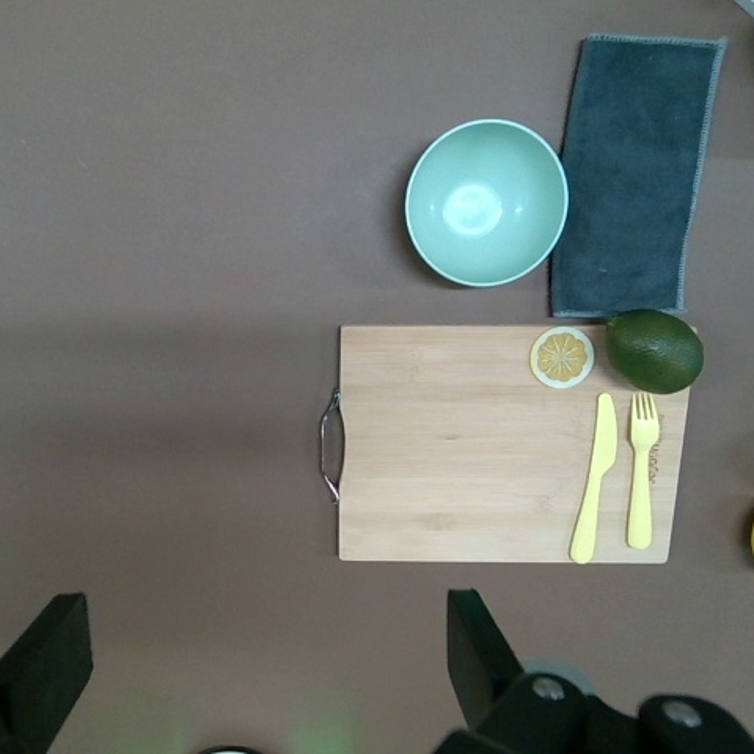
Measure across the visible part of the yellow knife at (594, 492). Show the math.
True span: about 16.8 cm
Endpoints: (581, 563), (612, 398)
Span in pixels = sqrt((612 - 581)^2 + (563 - 398)^2) = 168 px
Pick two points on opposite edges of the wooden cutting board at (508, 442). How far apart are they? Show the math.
True span: about 32.5 cm
Endpoints: (344, 441), (681, 445)
Span in pixels = sqrt((681 - 344)^2 + (445 - 441)^2) = 337 px
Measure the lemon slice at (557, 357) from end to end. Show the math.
True span: about 5.9 cm
Endpoints: (530, 357), (594, 357)
Span in pixels = 594 - 530 = 64 px
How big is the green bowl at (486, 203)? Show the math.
True span: about 13.6 cm
Endpoints: (486, 120), (486, 286)
Span in pixels = 286 - 120 = 166 px
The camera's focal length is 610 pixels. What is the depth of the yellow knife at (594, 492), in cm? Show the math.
Distance from the camera = focal length * true span / span in pixels = 610 * 16.8 / 168 = 61.0 cm
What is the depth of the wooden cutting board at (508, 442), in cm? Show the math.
Distance from the camera = focal length * true span / span in pixels = 610 * 32.5 / 337 = 58.8 cm
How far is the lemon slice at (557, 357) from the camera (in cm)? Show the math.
Distance from the camera = focal length * true span / span in pixels = 610 * 5.9 / 64 = 56.2 cm
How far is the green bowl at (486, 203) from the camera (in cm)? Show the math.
Distance from the camera = focal length * true span / span in pixels = 610 * 13.6 / 166 = 50.0 cm
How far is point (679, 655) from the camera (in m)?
0.630
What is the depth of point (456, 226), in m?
0.547
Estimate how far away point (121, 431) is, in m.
0.600
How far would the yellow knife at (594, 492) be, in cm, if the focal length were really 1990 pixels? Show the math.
Distance from the camera = focal length * true span / span in pixels = 1990 * 16.8 / 168 = 199.0 cm
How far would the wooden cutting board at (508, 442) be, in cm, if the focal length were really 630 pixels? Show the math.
Distance from the camera = focal length * true span / span in pixels = 630 * 32.5 / 337 = 60.8 cm
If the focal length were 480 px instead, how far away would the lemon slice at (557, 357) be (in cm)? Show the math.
Distance from the camera = focal length * true span / span in pixels = 480 * 5.9 / 64 = 44.2 cm
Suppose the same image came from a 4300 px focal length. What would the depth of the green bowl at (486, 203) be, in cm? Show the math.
Distance from the camera = focal length * true span / span in pixels = 4300 * 13.6 / 166 = 352.3 cm
